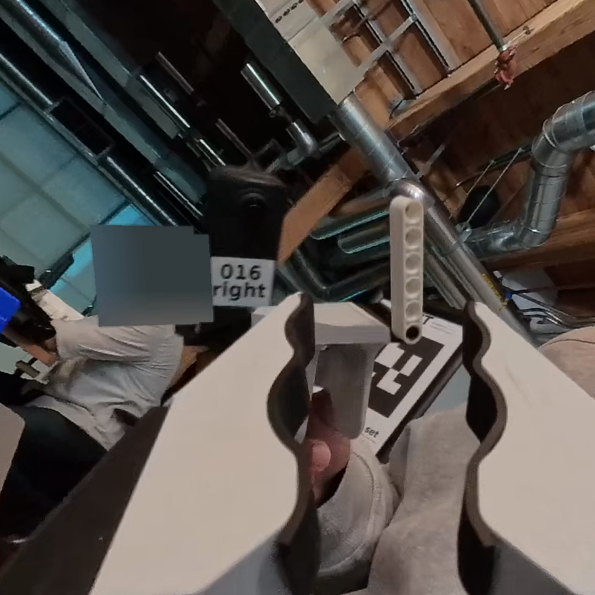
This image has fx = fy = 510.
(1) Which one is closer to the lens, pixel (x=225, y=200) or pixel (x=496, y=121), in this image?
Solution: Pixel (x=225, y=200)
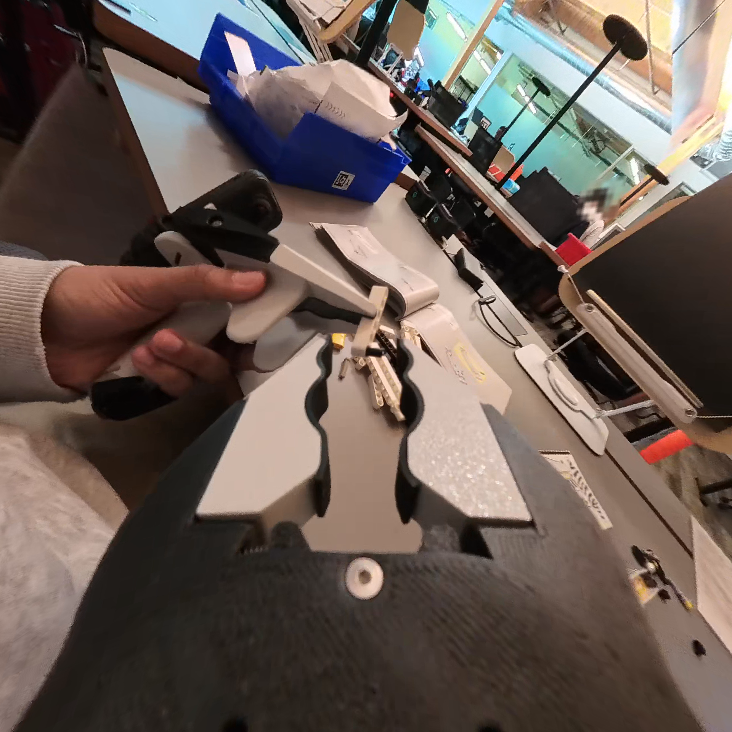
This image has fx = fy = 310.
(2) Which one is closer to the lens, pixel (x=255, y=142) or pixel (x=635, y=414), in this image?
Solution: Pixel (x=255, y=142)
